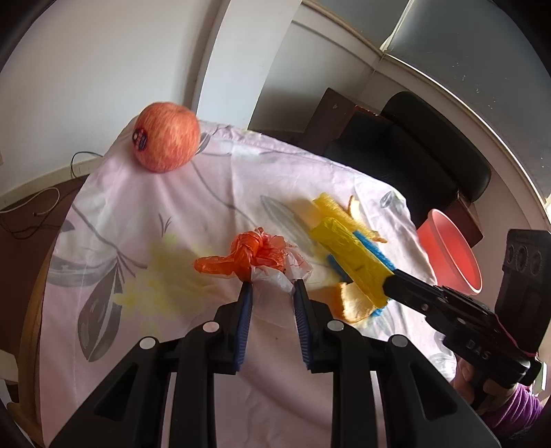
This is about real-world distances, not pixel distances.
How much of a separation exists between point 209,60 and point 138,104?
349 mm

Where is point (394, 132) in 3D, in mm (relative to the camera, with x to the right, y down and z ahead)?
(705, -595, 1001)

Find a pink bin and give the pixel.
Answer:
(451,255)

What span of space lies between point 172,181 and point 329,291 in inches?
8.05

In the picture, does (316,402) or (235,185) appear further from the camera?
(235,185)

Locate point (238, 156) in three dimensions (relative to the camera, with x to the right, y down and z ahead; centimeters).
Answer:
(-4.9, -10.8, 27.9)

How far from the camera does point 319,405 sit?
0.126 m

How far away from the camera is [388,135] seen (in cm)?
102.1

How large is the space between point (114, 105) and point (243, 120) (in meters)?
0.599

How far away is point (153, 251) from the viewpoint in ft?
0.519

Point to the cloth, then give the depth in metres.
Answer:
(121, 213), 0.164 metres

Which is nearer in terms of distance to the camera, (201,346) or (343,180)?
(201,346)

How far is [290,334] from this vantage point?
16.2 cm

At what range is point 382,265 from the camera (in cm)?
15.3

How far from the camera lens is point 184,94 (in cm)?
70.8

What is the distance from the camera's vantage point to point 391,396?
0.046 metres

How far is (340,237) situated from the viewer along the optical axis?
167 millimetres

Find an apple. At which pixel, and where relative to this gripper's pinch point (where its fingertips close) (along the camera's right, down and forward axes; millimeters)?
[165, 136], offset (-107, -131, 44)

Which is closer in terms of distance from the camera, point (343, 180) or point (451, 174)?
point (343, 180)

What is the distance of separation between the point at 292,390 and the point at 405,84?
5.659 feet
